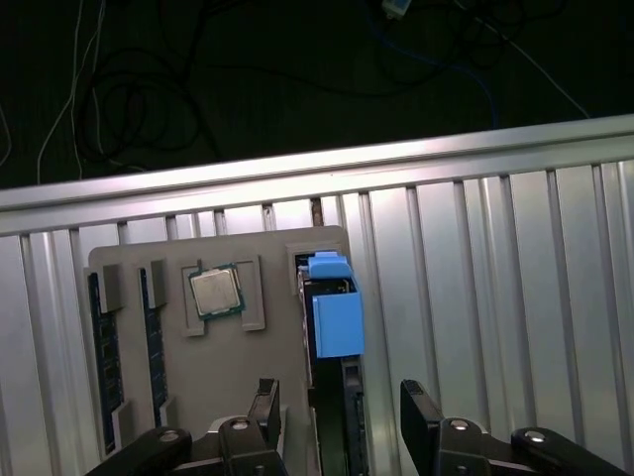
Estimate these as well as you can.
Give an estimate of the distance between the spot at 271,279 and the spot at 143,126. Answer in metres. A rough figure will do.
Approximately 0.99 m.
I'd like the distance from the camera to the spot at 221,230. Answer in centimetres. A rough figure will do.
Its depth is about 32 cm.
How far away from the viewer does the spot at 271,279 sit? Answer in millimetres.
It's roughly 314 mm from the lens.
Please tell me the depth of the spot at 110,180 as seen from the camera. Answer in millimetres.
About 316 mm.
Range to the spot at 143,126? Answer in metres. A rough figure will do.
1.11 m.
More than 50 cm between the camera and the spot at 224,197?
No.
